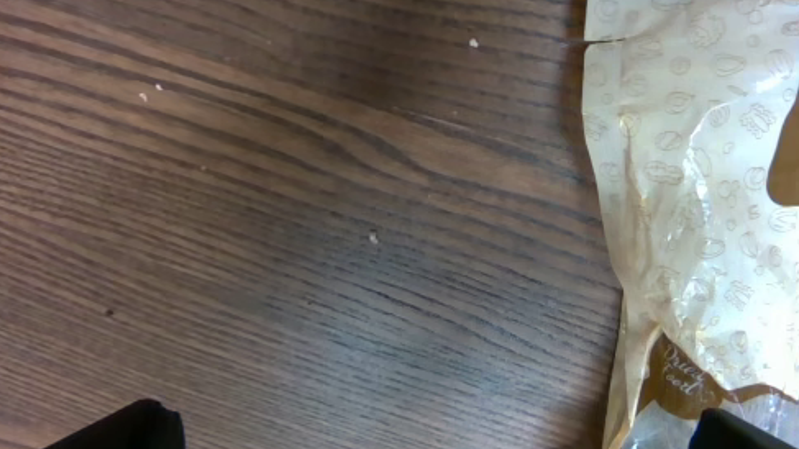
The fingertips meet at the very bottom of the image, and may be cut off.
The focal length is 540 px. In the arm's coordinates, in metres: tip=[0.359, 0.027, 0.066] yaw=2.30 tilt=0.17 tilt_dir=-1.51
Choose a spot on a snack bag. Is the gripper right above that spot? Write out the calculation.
Snack bag: pixel (757, 195)
Going straight down, the gripper lands at: (460, 274)
Error right in the image ≈ 0.068 m
Error up in the image ≈ 0.034 m
Image right, in the arm's axes = (cos(yaw), sin(yaw)) = (cos(2.30), sin(2.30)) = (-0.666, 0.746)
Image up, in the arm's axes = (-sin(yaw), cos(yaw)) = (-0.746, -0.666)
Move = error right · image right + error up · image up = 0.068 · (-0.666, 0.746) + 0.034 · (-0.746, -0.666) = (-0.071, 0.028) m
Goal = tip + move = (0.359, 0.027) + (-0.071, 0.028) = (0.288, 0.055) m
Distance to move = √((-0.071)² + 0.028²) = 0.076 m
Lined up (within 0.02 m)? 0.076 ≥ 0.02, so no
